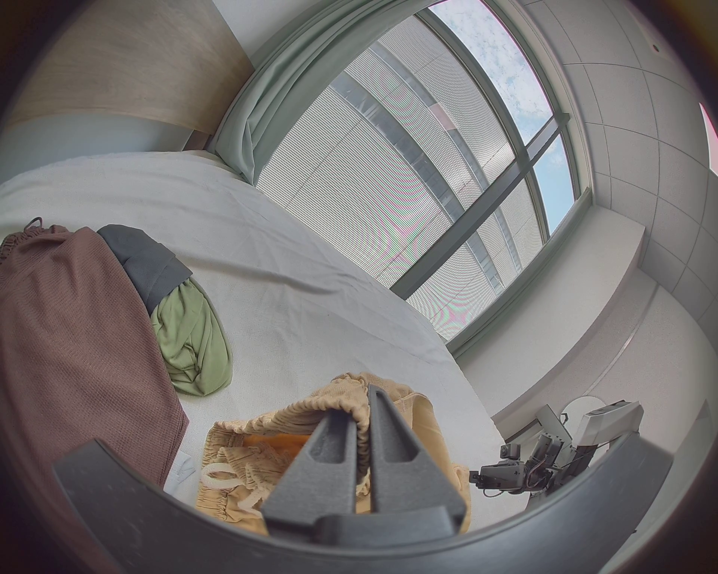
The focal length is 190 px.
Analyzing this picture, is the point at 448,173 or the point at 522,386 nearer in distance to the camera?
the point at 448,173

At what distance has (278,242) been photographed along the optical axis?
60.2 centimetres

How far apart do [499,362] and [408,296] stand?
121.5cm

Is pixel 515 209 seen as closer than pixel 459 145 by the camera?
No

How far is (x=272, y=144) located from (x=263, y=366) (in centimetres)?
100.9

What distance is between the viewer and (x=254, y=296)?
0.347 m

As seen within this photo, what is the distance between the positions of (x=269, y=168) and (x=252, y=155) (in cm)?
15.8

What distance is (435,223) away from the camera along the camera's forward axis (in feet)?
4.543

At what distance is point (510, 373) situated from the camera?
1.477 meters

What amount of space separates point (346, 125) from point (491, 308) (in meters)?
2.021

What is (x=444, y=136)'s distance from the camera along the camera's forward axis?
1.028 meters

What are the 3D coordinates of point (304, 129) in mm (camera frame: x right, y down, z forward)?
(-287, -840, 836)

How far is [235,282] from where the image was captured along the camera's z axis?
331 millimetres

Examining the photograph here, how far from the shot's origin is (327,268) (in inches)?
30.13

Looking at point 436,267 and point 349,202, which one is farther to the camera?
point 436,267

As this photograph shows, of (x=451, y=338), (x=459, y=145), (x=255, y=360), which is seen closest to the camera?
(x=255, y=360)

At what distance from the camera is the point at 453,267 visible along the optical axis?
1511mm

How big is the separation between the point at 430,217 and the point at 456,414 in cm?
126.6

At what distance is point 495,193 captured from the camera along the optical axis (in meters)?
1.241

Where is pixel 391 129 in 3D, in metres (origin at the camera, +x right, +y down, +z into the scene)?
(0.198, -0.939, 0.949)

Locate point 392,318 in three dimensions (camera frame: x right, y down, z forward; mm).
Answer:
(161, 145, 908)

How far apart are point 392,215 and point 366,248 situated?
29.0 cm

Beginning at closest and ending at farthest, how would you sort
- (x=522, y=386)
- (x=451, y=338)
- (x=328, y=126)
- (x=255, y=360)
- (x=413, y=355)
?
(x=255, y=360)
(x=413, y=355)
(x=328, y=126)
(x=522, y=386)
(x=451, y=338)
